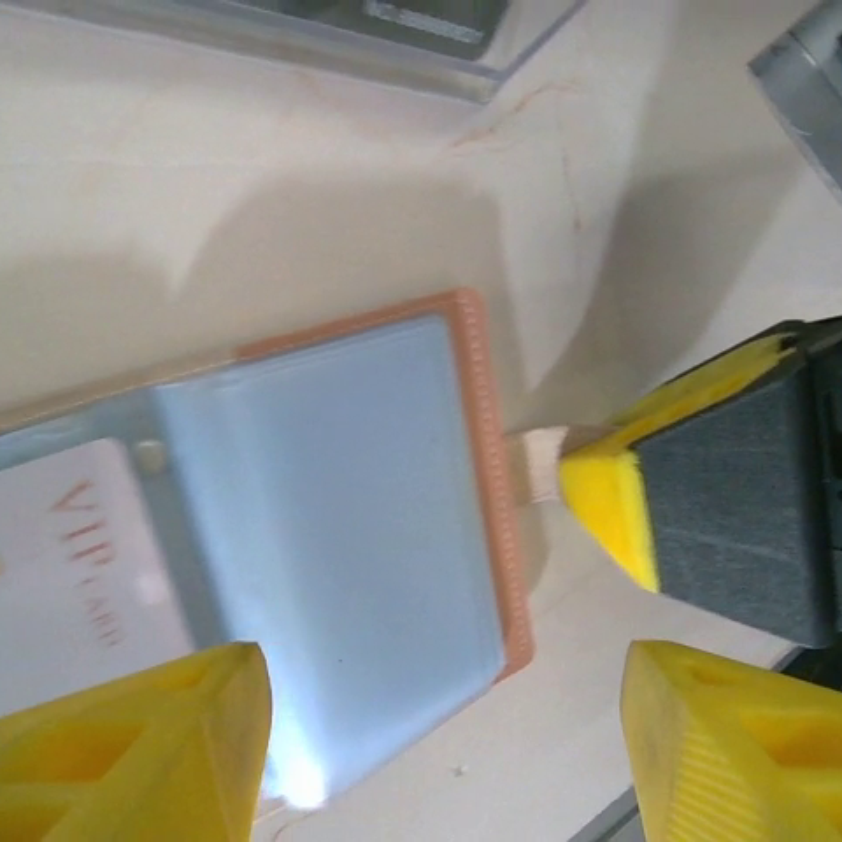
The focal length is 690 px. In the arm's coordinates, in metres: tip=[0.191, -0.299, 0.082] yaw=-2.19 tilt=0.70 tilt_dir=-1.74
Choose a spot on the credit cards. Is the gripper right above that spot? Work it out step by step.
Credit cards: at (39, 570)
Going straight down, the gripper lands at: (273, 558)
Gap right in the picture: about -0.041 m
Gap up in the picture: about 0.008 m
Picture right, in the arm's axes = (cos(yaw), sin(yaw)) = (cos(-2.19), sin(-2.19)) = (-0.580, -0.814)
Picture up, in the arm's axes = (-sin(yaw), cos(yaw)) = (0.814, -0.580)
Move = gap right * picture right + gap up * picture up = -0.041 * (-0.580, -0.814) + 0.008 * (0.814, -0.580) = (0.030, 0.029) m
New position = tip + move = (0.191, -0.299) + (0.030, 0.029) = (0.221, -0.270) m
Distance to move = sqrt(0.030^2 + 0.029^2) = 0.042 m
Lined up (within 0.02 m)? 0.042 >= 0.02, so no
